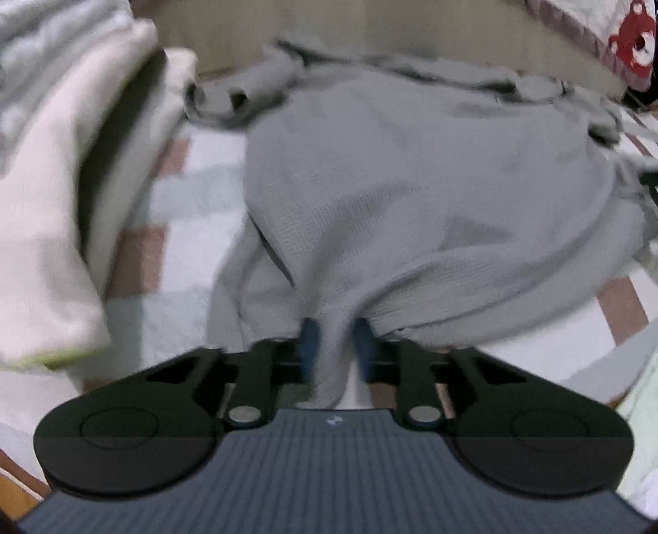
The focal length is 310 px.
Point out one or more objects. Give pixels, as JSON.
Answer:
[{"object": "grey waffle-knit shirt", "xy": [411, 185]}]

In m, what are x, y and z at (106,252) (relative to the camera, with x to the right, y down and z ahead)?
(-0.202, -0.004, 0.211)

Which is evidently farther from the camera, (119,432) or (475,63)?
(475,63)

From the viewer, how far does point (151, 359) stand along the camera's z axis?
0.648 feet

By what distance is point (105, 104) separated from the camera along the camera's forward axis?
7.28 inches

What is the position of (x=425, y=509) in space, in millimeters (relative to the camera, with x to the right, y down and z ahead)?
(14, 42, 37)

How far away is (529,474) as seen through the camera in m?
0.039

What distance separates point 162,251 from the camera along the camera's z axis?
0.835 feet

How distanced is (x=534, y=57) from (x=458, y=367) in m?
0.708

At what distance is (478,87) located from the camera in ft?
1.351

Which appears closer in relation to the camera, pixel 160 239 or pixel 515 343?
pixel 515 343

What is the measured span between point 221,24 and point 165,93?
0.174 metres

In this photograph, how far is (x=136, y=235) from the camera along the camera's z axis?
26.4 cm

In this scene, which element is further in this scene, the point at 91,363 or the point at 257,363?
the point at 91,363

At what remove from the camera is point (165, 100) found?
328mm

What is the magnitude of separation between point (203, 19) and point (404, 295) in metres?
0.522

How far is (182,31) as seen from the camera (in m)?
0.362

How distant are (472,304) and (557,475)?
0.146m
